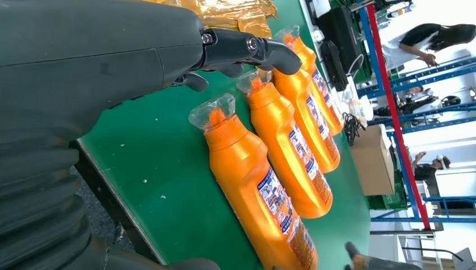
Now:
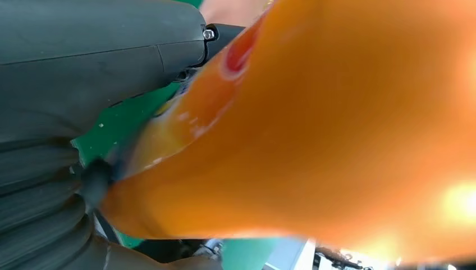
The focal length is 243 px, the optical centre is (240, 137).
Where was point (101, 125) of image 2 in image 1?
[146, 181]
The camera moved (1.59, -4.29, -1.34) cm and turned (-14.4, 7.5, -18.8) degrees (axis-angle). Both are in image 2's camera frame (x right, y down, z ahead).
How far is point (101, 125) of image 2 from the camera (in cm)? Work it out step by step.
Same point in image 1: (146, 181)
Lens distortion: small
Without the rotation = (146, 181) rotated by (14.4, -7.5, 18.8) degrees = (108, 81)
Disparity in y = 81 - 125 = -44 px
Pixels from centre = 81 - 137 = -56 px
Depth = (focal length × move down - pixels from centre × move ahead) / disparity = (243 × (-4.29) - (-56) × (-1.34)) / (-44) = (-1042.47 - 75.04) / (-44) = -1117.51 / (-44) = 25.4 cm
